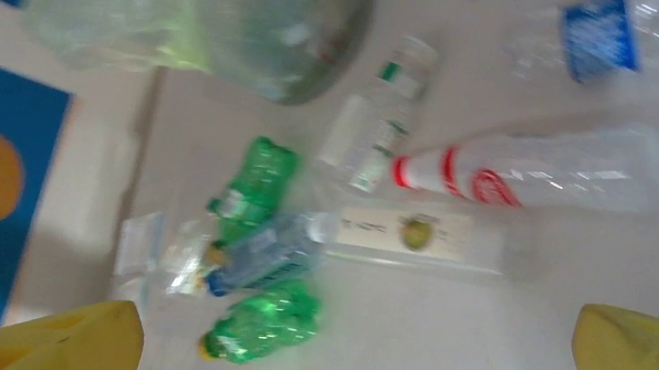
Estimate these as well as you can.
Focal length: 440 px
If the wrist camera were aimed at the white-labelled bottle at (374, 122), which way should it pan to aim at the blue-capped bottle at (645, 28), left or right?
Answer:
right
Working rightmost-first in the camera view, which should be grasped before the other, the blue-capped bottle at (645, 28) or the white-labelled bottle at (374, 122)?
Answer:
the blue-capped bottle
In a depth map where nearer surfaces are rendered brighter, which of the blue-capped bottle at (645, 28) or the green bottle at (276, 318) would appear brighter?
Answer:
the blue-capped bottle
